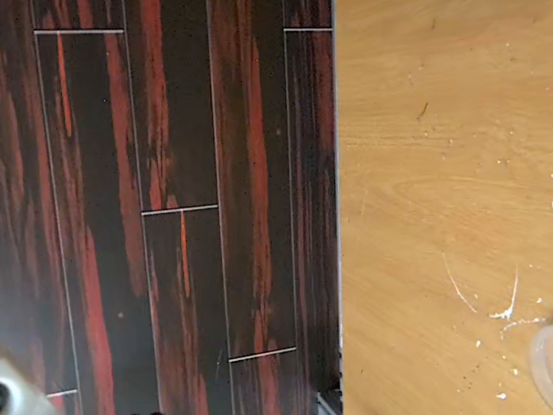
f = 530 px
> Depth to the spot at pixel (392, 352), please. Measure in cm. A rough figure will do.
roughly 64cm
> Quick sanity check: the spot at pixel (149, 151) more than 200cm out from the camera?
no
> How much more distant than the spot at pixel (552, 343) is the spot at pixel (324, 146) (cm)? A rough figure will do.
roughly 41cm
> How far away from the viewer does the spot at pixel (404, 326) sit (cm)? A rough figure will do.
roughly 61cm
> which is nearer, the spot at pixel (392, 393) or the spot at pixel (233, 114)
the spot at pixel (392, 393)
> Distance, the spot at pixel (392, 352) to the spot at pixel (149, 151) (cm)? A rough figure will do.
roughly 40cm
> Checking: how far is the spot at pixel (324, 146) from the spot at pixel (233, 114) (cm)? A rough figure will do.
roughly 15cm
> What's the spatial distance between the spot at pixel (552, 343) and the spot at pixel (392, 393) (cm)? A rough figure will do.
roughly 27cm
